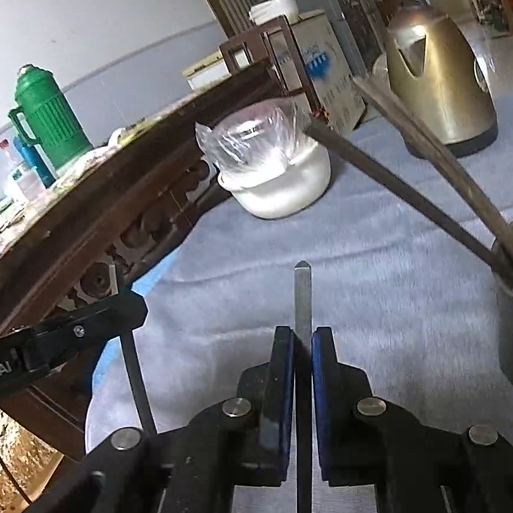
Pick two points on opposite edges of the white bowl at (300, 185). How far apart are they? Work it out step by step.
Physical size ≈ 14.5 cm
Opposite edges: (237, 200), (329, 167)
Apparent size = √((329 − 237)² + (200 − 167)²) = 98 px
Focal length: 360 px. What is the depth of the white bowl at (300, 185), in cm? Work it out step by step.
Depth = focal length × physical size ÷ apparent size = 360 × 14.5 ÷ 98 = 53.3 cm
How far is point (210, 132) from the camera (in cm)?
51.8
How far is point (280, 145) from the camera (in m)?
0.48
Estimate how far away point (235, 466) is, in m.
0.06
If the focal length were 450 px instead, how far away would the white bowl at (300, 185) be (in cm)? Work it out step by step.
Depth = focal length × physical size ÷ apparent size = 450 × 14.5 ÷ 98 = 66.6 cm
